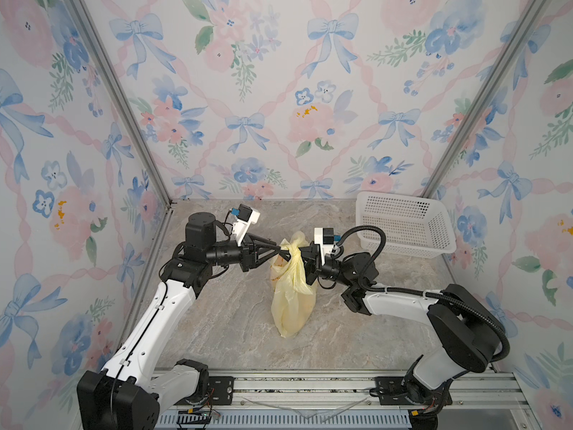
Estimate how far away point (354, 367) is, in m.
0.805
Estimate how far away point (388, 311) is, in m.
0.605
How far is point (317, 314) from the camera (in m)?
0.904
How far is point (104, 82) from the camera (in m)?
0.829
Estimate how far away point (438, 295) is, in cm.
51.5
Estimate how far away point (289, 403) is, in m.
0.747
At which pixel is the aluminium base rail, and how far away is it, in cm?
(265, 399), 75.2 cm
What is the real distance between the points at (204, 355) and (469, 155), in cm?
115.0
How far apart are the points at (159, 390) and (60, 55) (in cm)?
81.5
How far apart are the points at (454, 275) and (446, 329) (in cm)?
72.0
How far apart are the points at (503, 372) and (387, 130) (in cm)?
88.3
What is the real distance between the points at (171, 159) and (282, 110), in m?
0.501
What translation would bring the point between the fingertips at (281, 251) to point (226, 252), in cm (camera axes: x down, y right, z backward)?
-0.2, -12.5, 6.8
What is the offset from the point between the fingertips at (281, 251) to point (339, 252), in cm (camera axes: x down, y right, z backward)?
0.2, 14.9, -0.3
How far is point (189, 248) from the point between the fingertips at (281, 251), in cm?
22.6
